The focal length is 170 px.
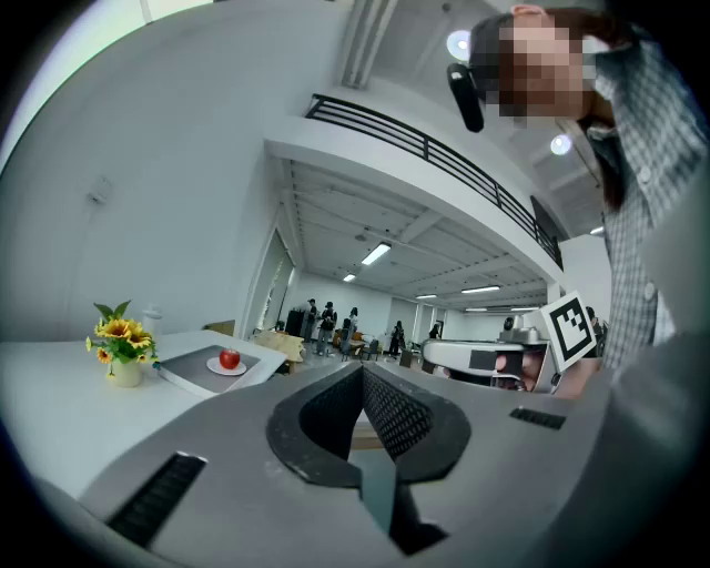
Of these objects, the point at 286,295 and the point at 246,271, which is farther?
the point at 286,295

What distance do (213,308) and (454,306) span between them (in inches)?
224.69

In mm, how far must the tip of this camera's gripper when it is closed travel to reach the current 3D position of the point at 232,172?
1512

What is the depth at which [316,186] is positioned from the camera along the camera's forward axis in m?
2.09

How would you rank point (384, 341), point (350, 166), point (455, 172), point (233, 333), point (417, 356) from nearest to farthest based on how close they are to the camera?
point (350, 166) → point (233, 333) → point (455, 172) → point (417, 356) → point (384, 341)

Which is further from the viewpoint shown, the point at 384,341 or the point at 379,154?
the point at 384,341

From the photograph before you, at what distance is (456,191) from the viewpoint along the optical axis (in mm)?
1582

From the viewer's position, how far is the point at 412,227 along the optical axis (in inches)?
98.12

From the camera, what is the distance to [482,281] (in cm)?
386.0

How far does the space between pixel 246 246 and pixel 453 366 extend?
200.3cm

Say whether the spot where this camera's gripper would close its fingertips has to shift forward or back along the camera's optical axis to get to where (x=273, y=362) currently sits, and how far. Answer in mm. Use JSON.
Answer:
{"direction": "forward", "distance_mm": 661}

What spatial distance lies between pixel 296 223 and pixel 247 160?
6.607ft

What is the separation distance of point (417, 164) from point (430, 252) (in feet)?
6.13

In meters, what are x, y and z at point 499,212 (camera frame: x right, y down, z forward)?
(1.916, -0.953, 1.785)

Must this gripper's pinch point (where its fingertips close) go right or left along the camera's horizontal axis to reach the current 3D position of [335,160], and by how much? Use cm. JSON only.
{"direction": "left", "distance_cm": 22.0}

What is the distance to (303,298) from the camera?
15.339 ft

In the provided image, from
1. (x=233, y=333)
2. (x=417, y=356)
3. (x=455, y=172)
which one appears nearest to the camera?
(x=233, y=333)

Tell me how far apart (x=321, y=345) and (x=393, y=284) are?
9.261 feet

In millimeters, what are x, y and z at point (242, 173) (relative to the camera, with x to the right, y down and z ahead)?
(-939, -879, 1050)

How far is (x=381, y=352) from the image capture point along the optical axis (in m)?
4.42

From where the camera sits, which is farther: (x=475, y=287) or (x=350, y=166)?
(x=475, y=287)

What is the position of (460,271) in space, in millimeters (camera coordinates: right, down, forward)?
(2355, -256, 3518)

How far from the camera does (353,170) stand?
1408mm

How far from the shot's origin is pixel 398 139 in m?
1.73

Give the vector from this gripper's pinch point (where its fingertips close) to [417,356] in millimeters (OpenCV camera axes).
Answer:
(1457, 1805, 3741)

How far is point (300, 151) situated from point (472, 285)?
4.83 metres

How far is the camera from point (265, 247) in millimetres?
2085
